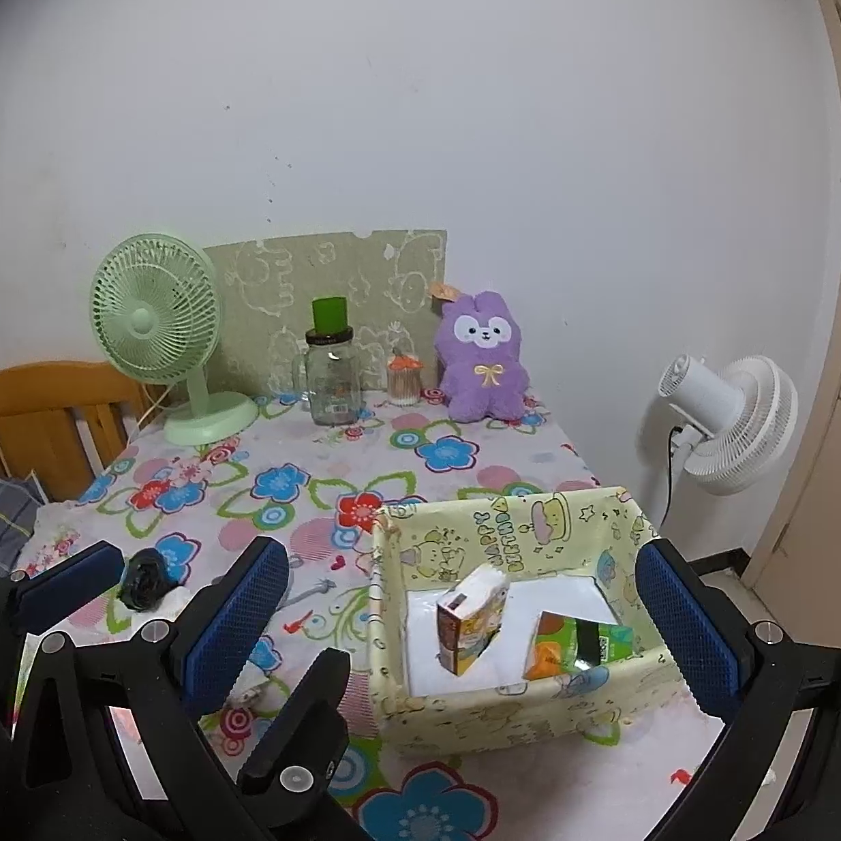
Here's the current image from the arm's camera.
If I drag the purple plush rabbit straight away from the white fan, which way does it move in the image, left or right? left
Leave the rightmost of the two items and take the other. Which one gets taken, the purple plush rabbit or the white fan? the purple plush rabbit
